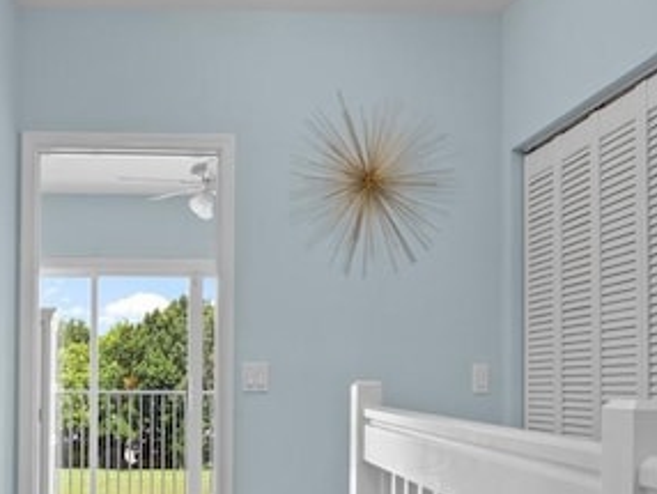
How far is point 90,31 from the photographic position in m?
3.44

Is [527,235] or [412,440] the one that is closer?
[412,440]

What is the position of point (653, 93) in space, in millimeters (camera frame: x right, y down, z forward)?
(911, -426, 2730)

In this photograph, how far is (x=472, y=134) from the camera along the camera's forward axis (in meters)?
3.70

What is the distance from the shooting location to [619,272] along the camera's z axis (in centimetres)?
284

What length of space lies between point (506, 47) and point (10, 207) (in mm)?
2088

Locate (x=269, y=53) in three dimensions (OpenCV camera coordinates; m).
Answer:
(-0.25, -0.77, 3.57)

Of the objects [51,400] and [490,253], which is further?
[51,400]

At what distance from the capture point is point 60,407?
6.58 meters

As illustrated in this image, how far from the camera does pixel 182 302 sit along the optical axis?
6.81m

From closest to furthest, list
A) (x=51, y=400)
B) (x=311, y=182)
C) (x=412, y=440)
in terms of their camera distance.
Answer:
1. (x=412, y=440)
2. (x=311, y=182)
3. (x=51, y=400)

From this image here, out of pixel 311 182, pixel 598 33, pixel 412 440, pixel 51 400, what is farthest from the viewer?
pixel 51 400

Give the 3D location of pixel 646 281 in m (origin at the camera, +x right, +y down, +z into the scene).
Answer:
(0.90, 0.11, 2.66)

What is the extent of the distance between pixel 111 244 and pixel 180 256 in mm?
544

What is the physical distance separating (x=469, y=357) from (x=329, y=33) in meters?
1.43

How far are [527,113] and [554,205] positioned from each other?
40cm

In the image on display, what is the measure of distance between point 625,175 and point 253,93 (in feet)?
4.72

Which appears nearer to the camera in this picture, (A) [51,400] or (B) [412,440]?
(B) [412,440]

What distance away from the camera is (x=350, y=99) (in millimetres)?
3610

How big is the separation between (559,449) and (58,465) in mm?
5976

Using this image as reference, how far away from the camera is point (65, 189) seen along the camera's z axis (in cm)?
628

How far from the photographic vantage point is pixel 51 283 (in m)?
6.47

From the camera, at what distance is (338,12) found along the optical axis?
3.62m
